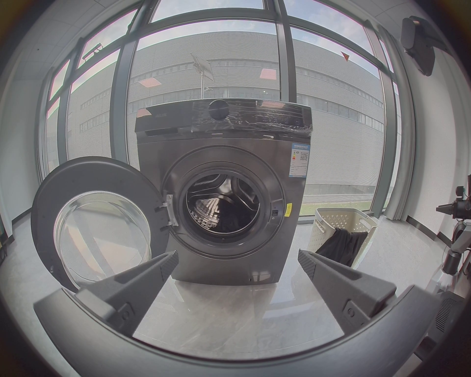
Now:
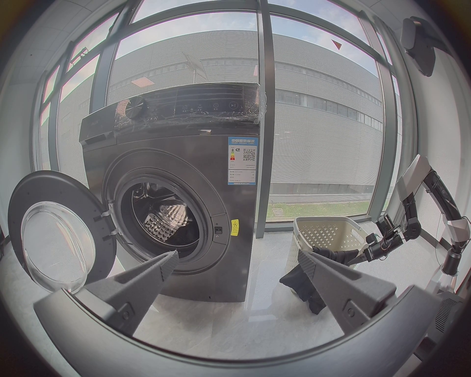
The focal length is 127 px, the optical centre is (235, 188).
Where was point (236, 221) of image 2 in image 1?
[290, 204]
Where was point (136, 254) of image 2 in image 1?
[185, 243]
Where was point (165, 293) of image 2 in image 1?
[205, 281]
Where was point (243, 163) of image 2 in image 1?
[300, 162]
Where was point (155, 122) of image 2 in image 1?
[239, 125]
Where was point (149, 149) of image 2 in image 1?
[229, 146]
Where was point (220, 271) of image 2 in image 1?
[268, 250]
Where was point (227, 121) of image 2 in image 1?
[293, 132]
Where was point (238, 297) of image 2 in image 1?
[274, 278]
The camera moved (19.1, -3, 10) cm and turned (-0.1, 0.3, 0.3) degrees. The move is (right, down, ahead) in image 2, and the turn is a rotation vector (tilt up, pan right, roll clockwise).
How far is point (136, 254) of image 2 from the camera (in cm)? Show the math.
In image 1: (185, 243)
Lens distortion: too large to triangulate
Depth ~ 39.5 cm
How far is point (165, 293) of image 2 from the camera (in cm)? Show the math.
In image 1: (205, 281)
Lens distortion: too large to triangulate
Depth ~ 47.2 cm
